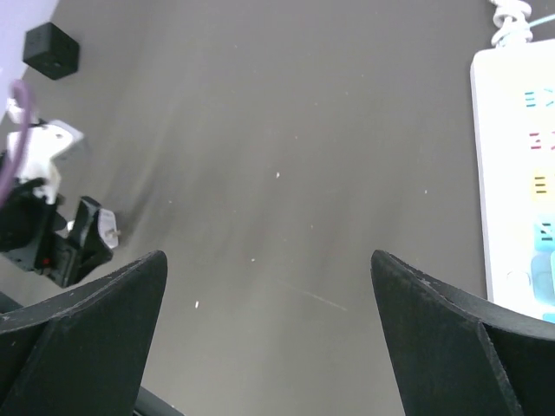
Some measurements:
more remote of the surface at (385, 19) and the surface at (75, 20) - The surface at (75, 20)
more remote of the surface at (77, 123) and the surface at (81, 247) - The surface at (77, 123)
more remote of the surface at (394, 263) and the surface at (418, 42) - The surface at (418, 42)
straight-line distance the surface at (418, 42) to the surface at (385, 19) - 5.5 centimetres
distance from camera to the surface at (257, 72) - 46.4 centimetres
